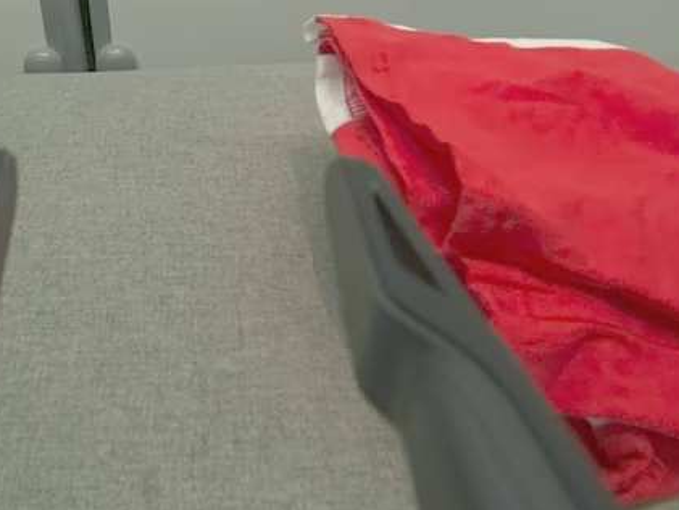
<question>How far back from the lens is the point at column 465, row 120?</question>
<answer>About 0.273m from the camera.</answer>
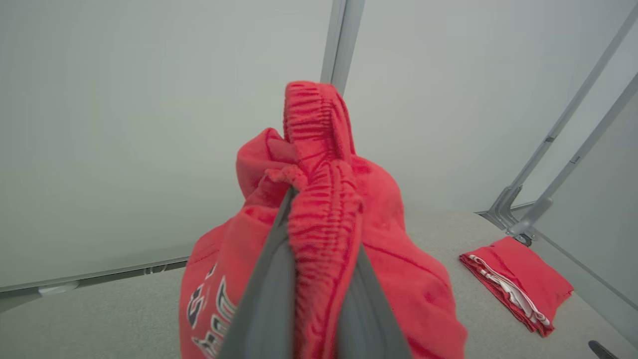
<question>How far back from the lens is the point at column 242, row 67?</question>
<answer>About 0.512m from the camera.</answer>
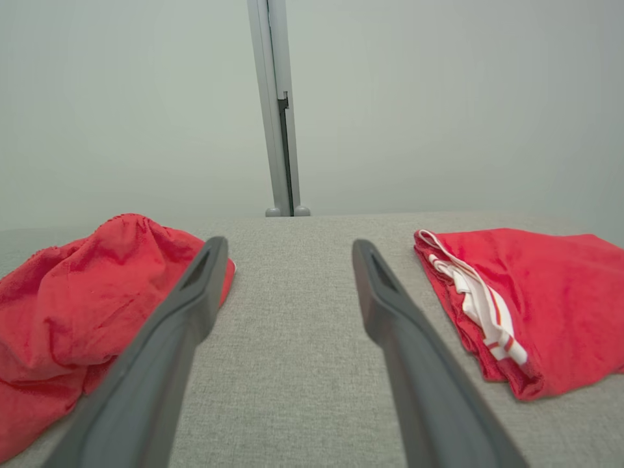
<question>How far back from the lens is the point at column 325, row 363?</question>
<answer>About 0.240m from the camera.</answer>
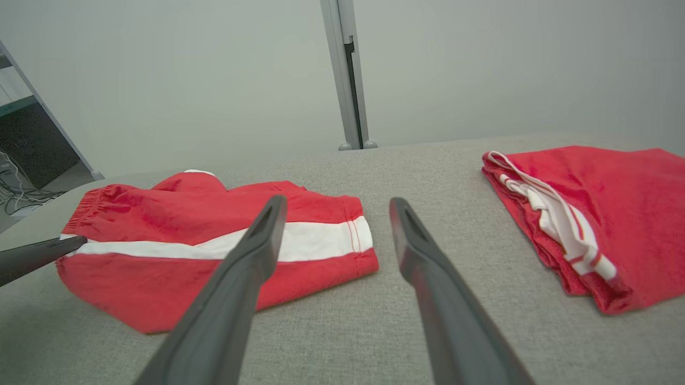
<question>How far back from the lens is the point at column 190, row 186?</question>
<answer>About 0.314m from the camera.</answer>
